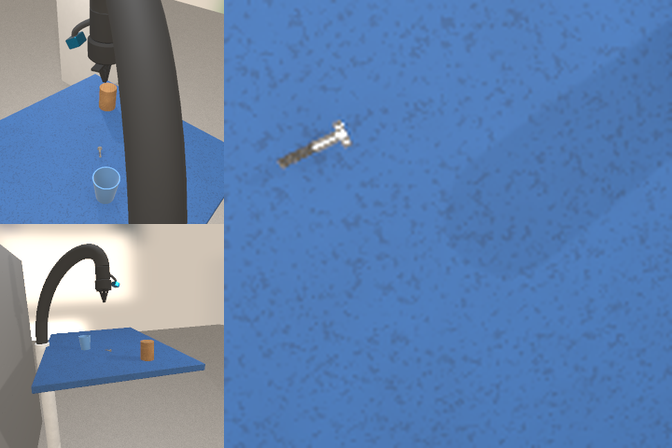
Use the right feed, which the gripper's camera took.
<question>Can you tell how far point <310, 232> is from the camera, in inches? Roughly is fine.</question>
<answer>~14 inches</answer>
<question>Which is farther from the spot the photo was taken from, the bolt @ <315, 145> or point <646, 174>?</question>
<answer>point <646, 174></answer>
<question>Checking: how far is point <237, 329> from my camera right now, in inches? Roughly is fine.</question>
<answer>~14 inches</answer>
